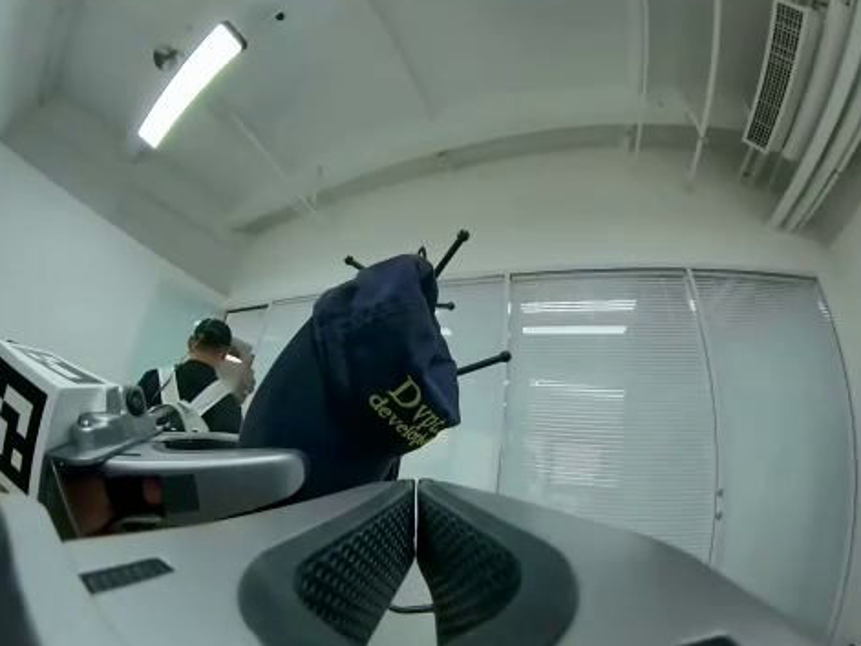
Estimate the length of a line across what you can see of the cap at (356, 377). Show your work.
Actual size ≈ 10.0 cm
Opposite edges: (307, 321), (418, 447)
Apparent size = √((418 - 307)² + (447 - 321)²) = 168 px
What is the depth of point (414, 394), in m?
0.151
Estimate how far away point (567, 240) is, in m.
1.532
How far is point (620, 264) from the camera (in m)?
1.345
